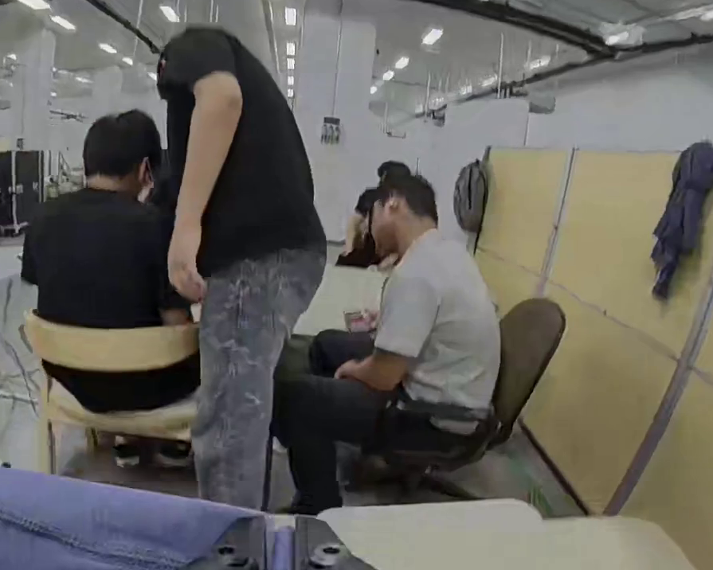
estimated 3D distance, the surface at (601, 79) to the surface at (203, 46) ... 8265 millimetres
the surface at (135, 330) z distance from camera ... 903 millimetres
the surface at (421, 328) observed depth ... 1105 millimetres
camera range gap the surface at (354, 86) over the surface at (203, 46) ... 5077 millimetres
